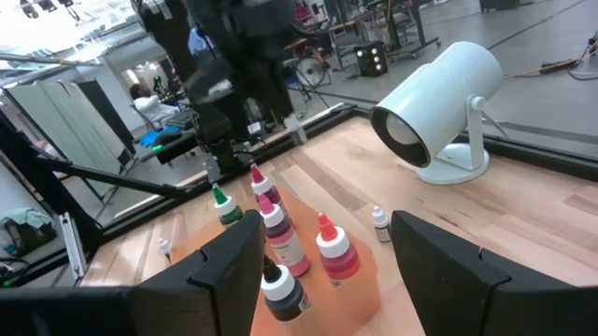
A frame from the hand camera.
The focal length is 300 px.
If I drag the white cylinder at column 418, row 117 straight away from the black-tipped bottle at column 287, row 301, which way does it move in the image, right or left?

Right.

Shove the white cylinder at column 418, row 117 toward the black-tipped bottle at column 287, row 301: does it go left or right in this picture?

Left.

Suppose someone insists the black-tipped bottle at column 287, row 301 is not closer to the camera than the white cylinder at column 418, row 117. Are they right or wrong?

Wrong.

